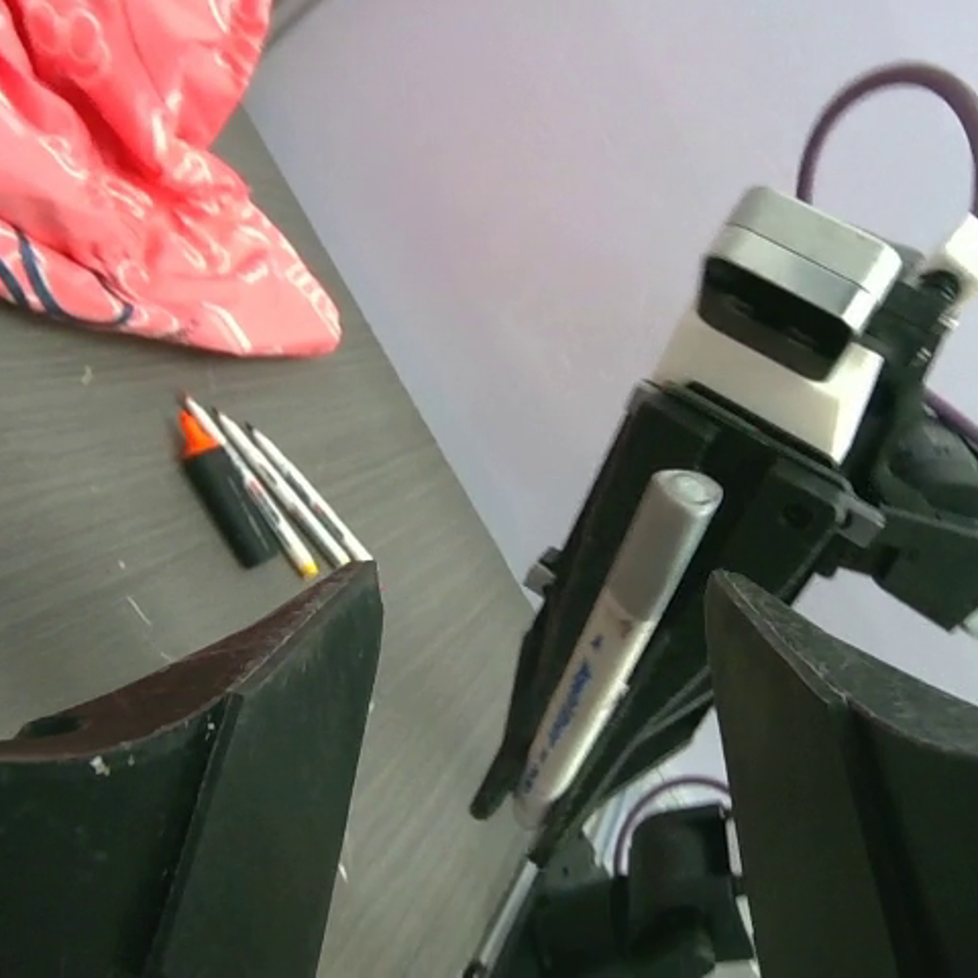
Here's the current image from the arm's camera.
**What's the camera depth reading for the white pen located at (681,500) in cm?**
15.0 centimetres.

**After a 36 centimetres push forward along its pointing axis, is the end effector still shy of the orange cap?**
Nope.

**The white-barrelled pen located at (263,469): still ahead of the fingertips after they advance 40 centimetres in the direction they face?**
Nope.

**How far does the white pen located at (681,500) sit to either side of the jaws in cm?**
Right: 2.6 centimetres.

